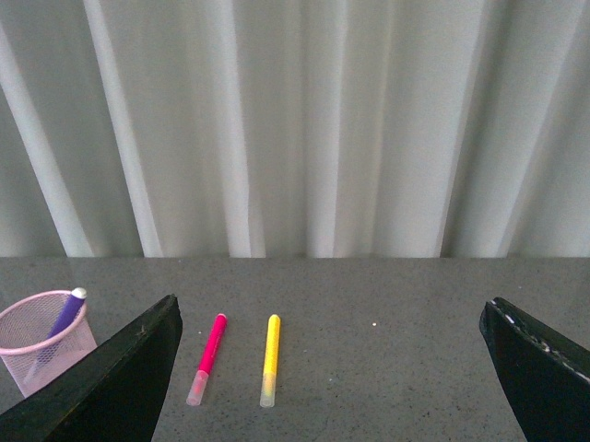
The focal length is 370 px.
Question: The pink pen at [195, 395] — how far ahead of the fingertips along the approach axis? (Unit: cm)
Answer: Roughly 18 cm.

Question: which direction should the robot hand go, and how much, to face the pink pen at [195, 395] straight on
(Unit: cm)
Answer: 12 cm to the left, then 29 cm down.

